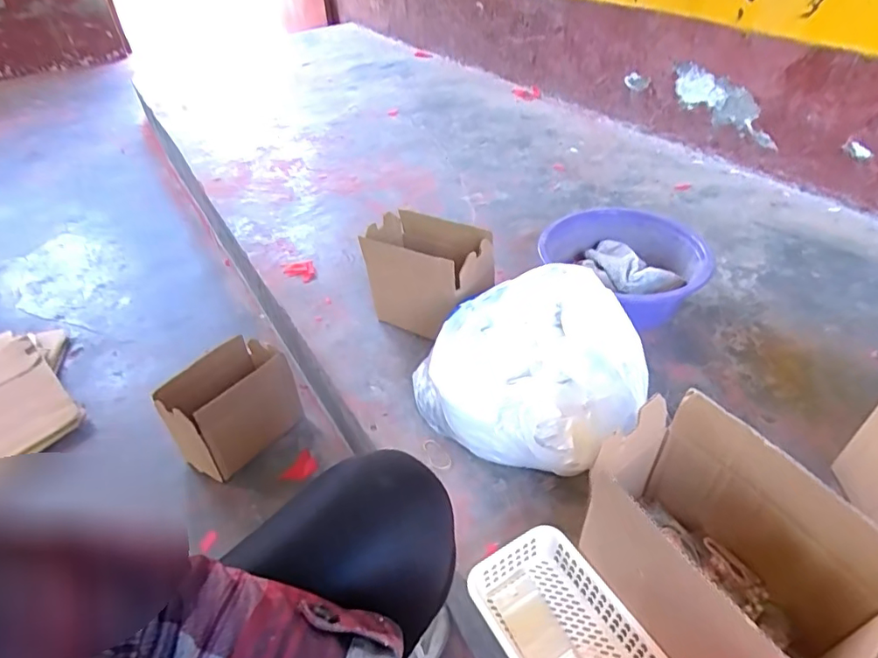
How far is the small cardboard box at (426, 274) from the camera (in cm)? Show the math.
Edge pixels: (366, 271), (495, 271)
True size ~ 22.4 cm
Size in pixels = 495 - 366 = 129 px
Focal length ~ 530 px
Depth = focal length * true size / size in pixels = 530 * 22.4 / 129 = 92.0 cm
